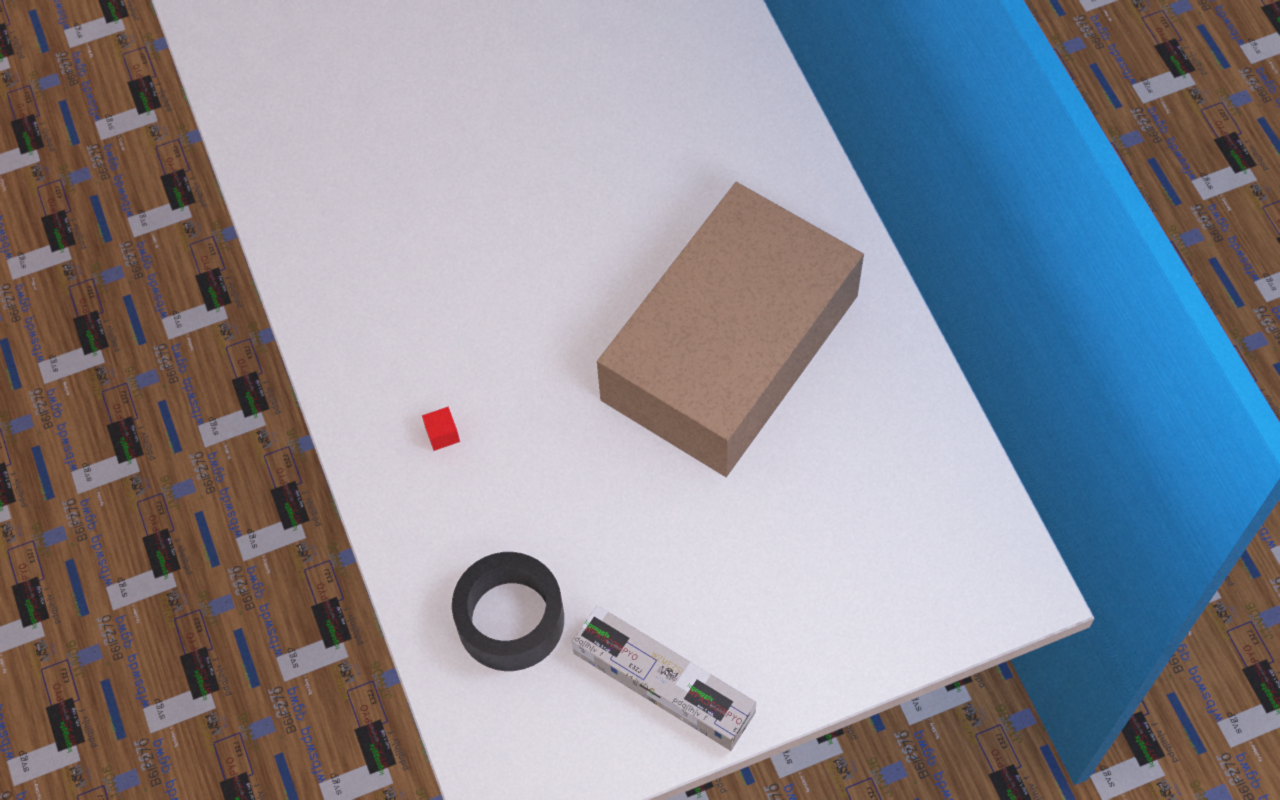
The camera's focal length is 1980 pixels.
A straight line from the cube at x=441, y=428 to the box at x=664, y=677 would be 1ft long.
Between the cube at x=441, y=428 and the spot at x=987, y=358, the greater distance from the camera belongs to the spot at x=987, y=358.
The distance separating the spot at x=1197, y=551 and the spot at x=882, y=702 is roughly 1ft.
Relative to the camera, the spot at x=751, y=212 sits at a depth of 7ft.
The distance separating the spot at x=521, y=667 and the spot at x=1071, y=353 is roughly 2ft.
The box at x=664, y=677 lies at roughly 6ft from the camera.
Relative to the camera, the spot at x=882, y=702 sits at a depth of 6ft.
